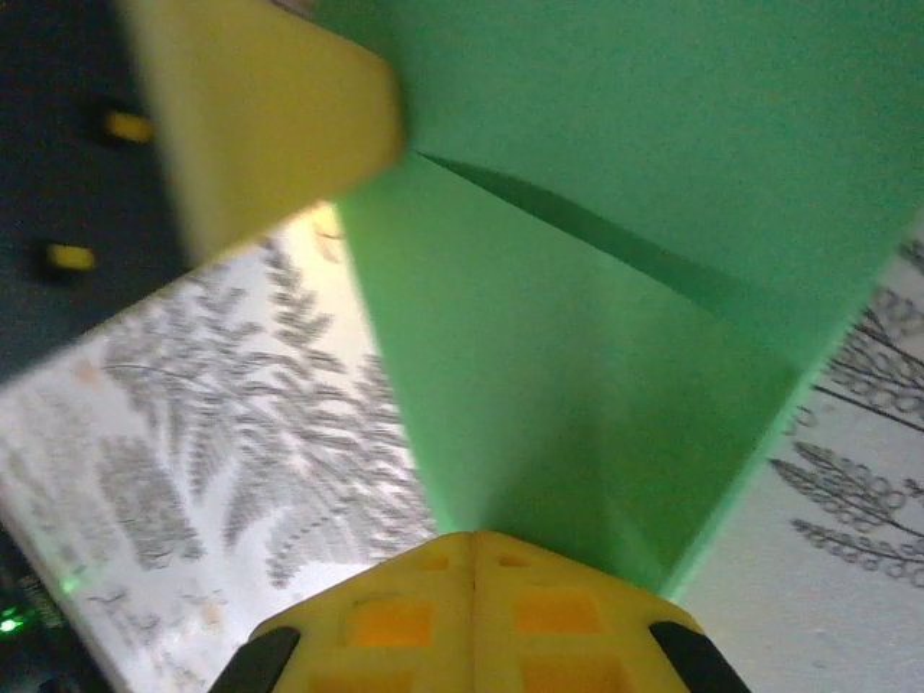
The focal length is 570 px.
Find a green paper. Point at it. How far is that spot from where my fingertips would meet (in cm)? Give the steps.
Where the fingertips would meet: at (473, 560), depth ≈ 9.3 cm
Green paper: at (585, 412), depth ≈ 8.0 cm
Ahead = object depth − fingertip depth = 8.0 − 9.3 = -1.3 cm
Right of the fingertips ≈ 1.6 cm
Down from the fingertips ≈ -2.6 cm
Total distance = √(ahead² + right² + down²) = √((-1.3)² + 1.6² + (-2.6)²) = 3.3 cm
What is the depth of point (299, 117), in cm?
7.4
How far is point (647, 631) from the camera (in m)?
0.061
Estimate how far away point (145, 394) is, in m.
0.176
